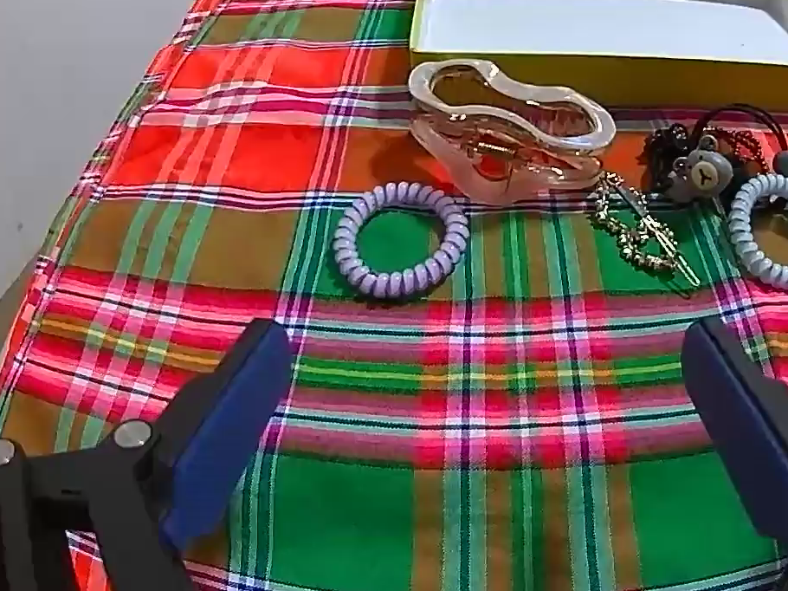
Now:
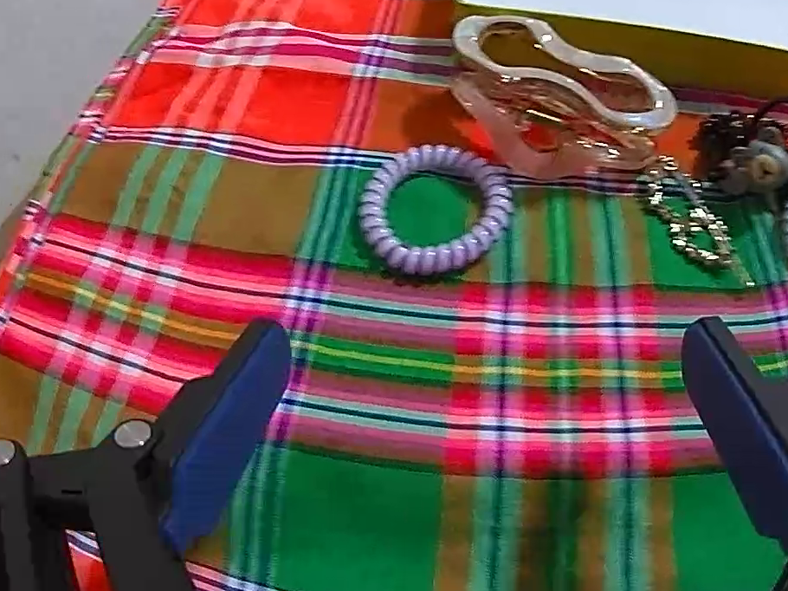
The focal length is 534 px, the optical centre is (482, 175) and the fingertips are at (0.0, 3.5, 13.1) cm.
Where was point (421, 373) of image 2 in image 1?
[394, 384]
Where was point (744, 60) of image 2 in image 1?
[690, 75]
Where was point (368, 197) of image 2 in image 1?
[341, 233]
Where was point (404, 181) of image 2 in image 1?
[372, 217]
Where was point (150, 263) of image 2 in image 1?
[152, 304]
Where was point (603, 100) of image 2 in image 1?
[547, 128]
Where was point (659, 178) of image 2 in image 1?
[606, 194]
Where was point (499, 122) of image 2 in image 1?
[455, 157]
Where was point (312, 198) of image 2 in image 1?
[292, 237]
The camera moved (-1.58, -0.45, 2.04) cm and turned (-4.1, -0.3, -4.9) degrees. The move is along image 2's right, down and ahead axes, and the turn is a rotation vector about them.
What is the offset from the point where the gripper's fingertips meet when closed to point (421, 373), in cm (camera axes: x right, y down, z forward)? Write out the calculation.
Same point in image 1: (394, 384)
Lens distortion: small
Without the rotation = (394, 384) rotated by (4.1, 0.3, 4.9) degrees = (383, 333)
Shift in y = 333 - 373 = -40 px
Pixels from centre = 333 - 175 = 158 px
Depth = (focal length × move down - pixels from centre × move ahead) / shift = (534 × (-0.45) - 158 × 2.04) / (-40) = (-240.3 - 322.32) / (-40) = -562.62 / (-40) = 14.1 cm
Right of the camera ≈ -1.7 cm
Down from the camera ≈ 5.5 cm
From the fingertips = (right, down, depth) - fingertips = (-1.7, 5.5, 14.1) - (0.0, 3.5, 13.1) = (-1.7, 2.0, 1.0) cm
Between the fingers? no
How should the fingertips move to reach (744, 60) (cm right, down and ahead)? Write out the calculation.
Same point in image 1: (690, 75)
Lens distortion: too large to triangulate
Depth ≈ 23.1 cm
Right of the camera ≈ 12.6 cm
Down from the camera ≈ -5.6 cm
From the fingertips = (right, down, depth) - fingertips = (12.6, -5.6, 23.1) - (0.0, 3.5, 13.1) = (12.6, -9.1, 10.0) cm
Between the fingers? no
